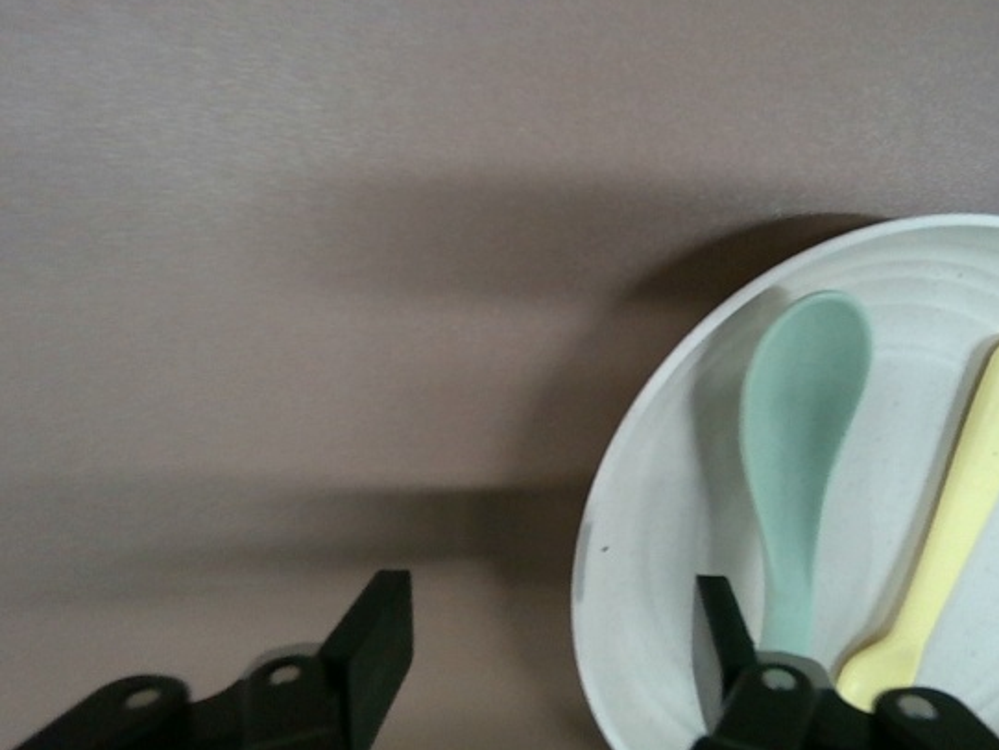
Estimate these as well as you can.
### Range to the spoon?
7.8 inches or so.

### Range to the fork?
8.6 inches or so.

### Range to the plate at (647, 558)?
8.2 inches or so.

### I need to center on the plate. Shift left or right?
right

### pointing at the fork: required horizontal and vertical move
That's 4.8 inches to the right and 0.4 inches up.

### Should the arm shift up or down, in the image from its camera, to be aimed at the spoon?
The gripper should go up.

